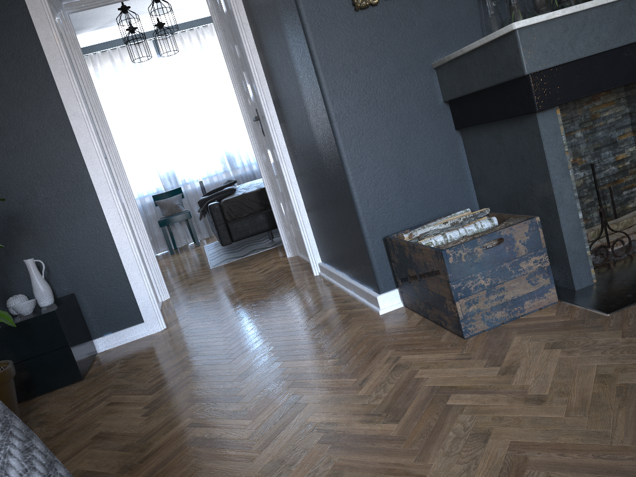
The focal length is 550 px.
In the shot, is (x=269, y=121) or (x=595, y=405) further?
(x=269, y=121)

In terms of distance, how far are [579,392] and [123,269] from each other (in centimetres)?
262

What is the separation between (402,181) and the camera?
2.40m

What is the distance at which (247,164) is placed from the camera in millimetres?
7818

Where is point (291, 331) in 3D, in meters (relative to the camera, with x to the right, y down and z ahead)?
(-0.12, 0.39, 2.56)

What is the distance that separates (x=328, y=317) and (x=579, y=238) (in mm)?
1142

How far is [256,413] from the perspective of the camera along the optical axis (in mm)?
1817

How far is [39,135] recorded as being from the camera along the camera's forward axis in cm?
308

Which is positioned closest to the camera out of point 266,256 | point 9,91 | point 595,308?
point 595,308

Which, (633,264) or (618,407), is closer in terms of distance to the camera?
(618,407)

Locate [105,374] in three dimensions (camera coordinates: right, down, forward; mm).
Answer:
(-1073, 640, 2777)

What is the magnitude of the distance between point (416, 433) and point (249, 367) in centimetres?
99

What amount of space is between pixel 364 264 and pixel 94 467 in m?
1.36

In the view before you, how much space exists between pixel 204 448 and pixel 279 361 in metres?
0.59

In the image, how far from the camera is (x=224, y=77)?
762 cm

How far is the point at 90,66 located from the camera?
726 cm

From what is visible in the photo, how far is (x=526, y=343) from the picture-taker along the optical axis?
5.70 ft

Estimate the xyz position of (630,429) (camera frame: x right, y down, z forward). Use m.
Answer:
(0.68, 0.39, 1.19)

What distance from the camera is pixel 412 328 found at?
7.05 ft

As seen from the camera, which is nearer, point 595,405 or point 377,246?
point 595,405

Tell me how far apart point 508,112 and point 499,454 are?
1.27 metres

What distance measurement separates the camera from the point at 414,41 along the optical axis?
235cm

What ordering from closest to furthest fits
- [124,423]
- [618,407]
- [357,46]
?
1. [618,407]
2. [124,423]
3. [357,46]
